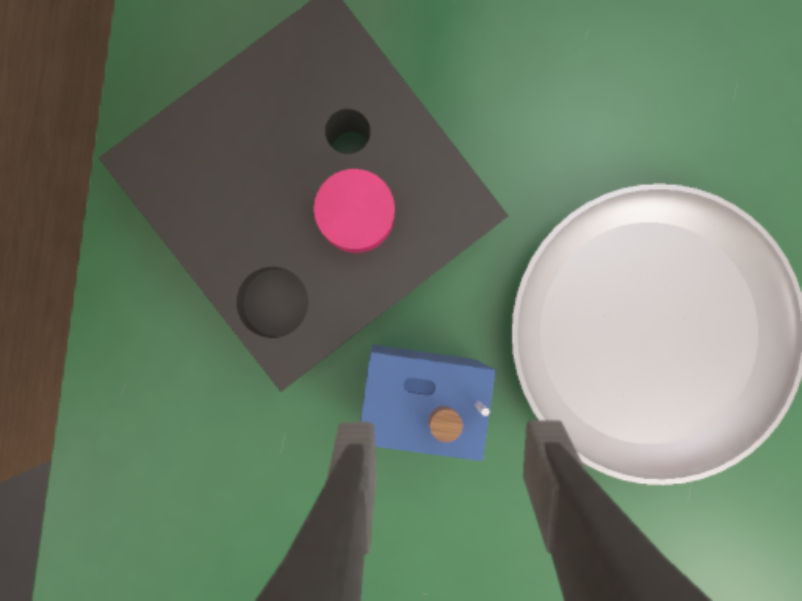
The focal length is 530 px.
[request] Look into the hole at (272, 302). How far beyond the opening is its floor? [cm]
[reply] 2.0
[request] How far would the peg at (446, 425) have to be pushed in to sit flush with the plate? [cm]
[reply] 1.3
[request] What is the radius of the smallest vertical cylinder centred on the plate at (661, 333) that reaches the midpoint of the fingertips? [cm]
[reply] 20.2
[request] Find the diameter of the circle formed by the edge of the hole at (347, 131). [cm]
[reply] 3.3
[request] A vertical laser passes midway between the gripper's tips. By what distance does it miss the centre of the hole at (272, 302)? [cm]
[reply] 10.5
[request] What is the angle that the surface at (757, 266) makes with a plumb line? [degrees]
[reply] 60
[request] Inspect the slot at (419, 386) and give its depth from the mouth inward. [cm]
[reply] 0.5
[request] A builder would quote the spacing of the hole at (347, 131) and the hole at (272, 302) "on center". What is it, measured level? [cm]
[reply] 13.5
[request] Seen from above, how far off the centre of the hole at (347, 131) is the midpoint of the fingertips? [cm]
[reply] 17.1
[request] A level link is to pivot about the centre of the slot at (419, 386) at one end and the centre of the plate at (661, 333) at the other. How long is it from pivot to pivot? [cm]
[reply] 19.7
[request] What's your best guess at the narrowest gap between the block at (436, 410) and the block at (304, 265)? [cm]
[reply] 1.5
